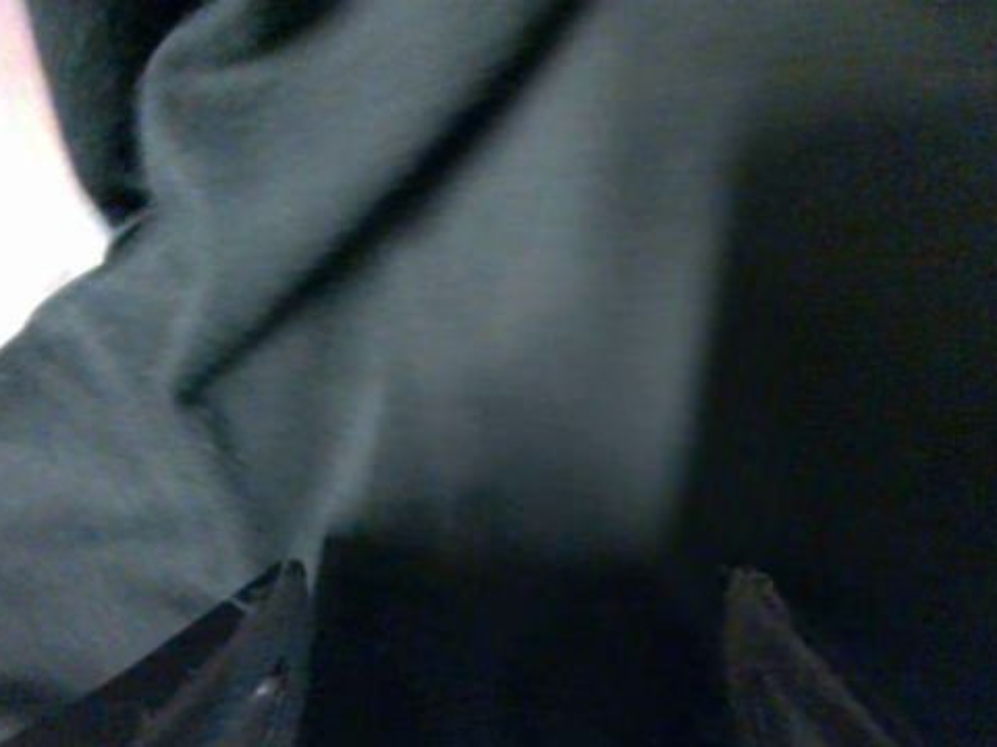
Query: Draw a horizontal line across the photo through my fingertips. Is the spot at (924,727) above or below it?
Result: In the photo, the spot at (924,727) is below the fingertips.
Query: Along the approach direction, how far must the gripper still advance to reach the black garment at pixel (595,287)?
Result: About 3.1 cm along the axis.
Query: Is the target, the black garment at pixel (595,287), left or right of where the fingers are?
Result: Right, I think.
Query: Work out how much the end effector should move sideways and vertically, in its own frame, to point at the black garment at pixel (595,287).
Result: Move 1.2 cm right and 3.9 cm up.
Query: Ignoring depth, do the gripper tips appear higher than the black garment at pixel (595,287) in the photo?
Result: No.
